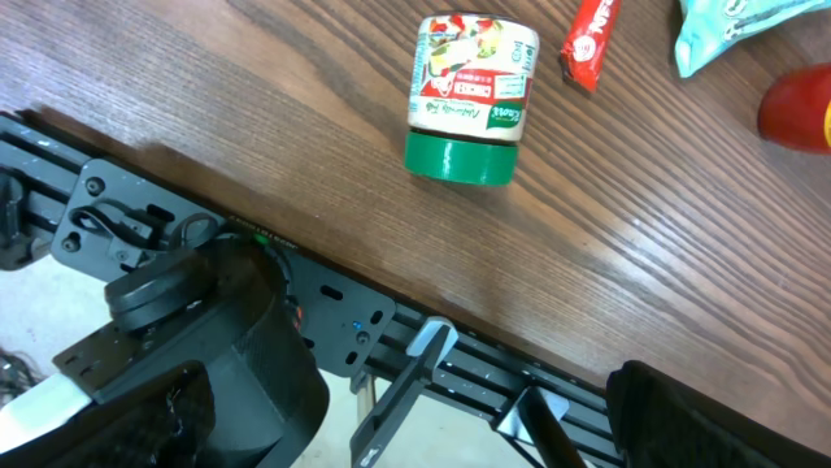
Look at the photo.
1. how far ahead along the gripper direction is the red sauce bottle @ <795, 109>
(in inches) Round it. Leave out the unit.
9
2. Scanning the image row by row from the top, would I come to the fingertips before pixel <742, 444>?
yes
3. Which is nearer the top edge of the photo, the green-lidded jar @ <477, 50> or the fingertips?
the green-lidded jar @ <477, 50>
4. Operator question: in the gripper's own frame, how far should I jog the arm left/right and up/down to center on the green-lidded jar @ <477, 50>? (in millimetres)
31 right / 63 up
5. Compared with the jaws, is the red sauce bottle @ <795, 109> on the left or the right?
right
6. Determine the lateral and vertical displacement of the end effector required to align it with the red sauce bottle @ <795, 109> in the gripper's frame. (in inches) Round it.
10 right / 1 up
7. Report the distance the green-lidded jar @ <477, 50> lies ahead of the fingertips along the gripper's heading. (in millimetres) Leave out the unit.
156
